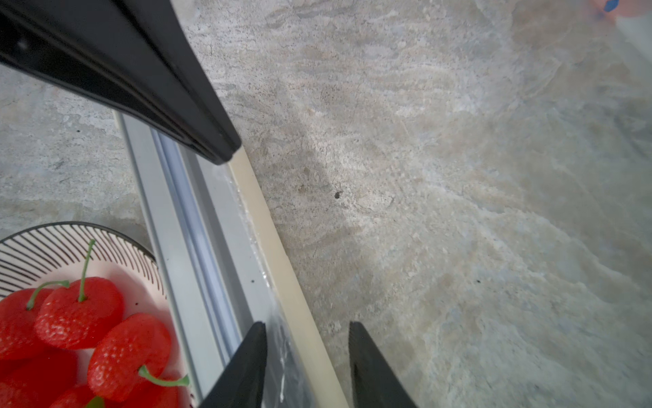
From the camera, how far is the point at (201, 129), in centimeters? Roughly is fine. 7 cm
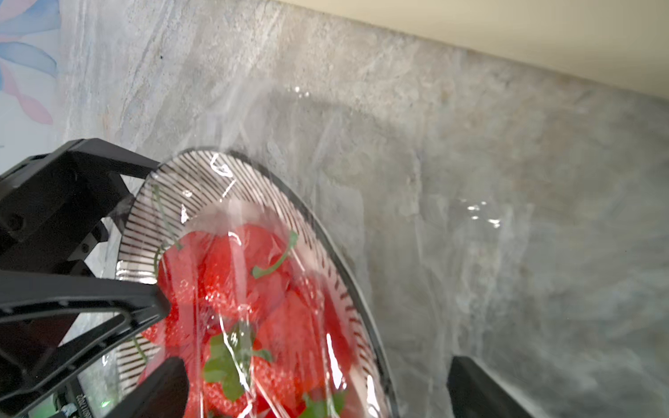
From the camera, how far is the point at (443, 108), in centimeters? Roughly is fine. 11 cm
